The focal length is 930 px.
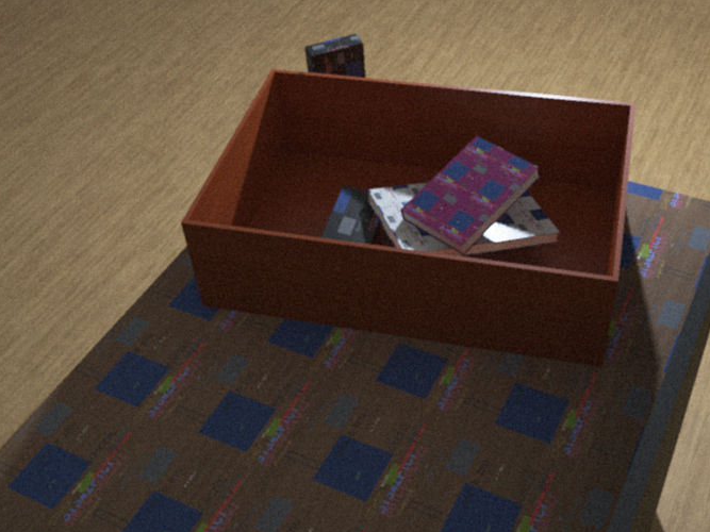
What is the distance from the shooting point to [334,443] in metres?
1.234

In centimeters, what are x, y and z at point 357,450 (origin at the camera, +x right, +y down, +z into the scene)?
(0.3, 24.3, 122.3)

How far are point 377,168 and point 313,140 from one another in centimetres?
12.6

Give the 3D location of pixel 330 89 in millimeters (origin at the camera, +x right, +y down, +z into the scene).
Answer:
(-41, -297, 1579)

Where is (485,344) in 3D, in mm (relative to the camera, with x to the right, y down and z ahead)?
(187, 111, 1325)

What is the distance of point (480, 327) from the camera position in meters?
1.304

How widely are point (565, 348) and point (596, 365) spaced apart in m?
0.052

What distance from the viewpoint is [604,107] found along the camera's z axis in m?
1.464

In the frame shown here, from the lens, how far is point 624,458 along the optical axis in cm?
118.6

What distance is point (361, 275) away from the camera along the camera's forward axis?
129.4cm

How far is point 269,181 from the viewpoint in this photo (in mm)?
1634

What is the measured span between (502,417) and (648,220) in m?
0.471

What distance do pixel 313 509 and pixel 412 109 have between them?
70.7 cm

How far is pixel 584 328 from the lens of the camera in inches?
49.26

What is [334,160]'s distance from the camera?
167.2cm

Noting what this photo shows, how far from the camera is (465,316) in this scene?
1297mm

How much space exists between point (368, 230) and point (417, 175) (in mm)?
243

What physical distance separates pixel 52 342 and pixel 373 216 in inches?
61.26
